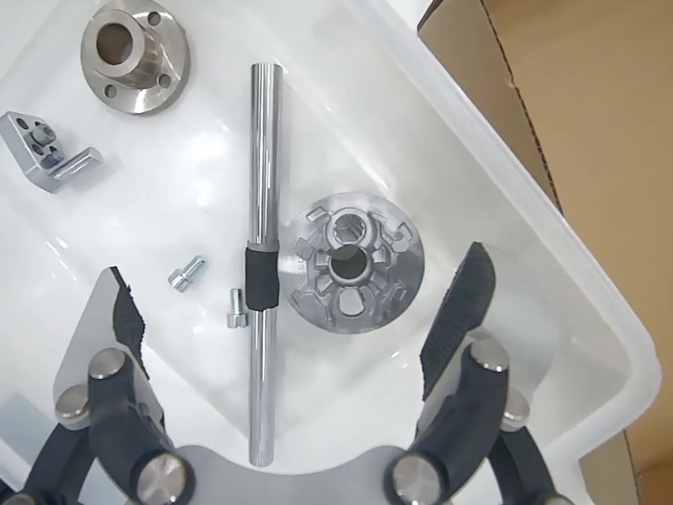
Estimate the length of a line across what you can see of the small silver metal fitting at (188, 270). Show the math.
Real size: about 2.4 cm
Edges: (173, 287), (202, 257)
Size in the image = sqrt((202 - 173)^2 + (287 - 257)^2) = 42 px
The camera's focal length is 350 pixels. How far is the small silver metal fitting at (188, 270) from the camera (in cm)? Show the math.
Distance from the camera = focal length * real size / size in the image = 350 * 2.4 / 42 = 20.0 cm
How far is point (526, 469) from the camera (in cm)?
7.4
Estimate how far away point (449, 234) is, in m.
0.187
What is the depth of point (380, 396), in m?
0.215
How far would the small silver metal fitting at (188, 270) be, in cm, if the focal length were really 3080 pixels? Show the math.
Distance from the camera = focal length * real size / size in the image = 3080 * 2.4 / 42 = 176.0 cm
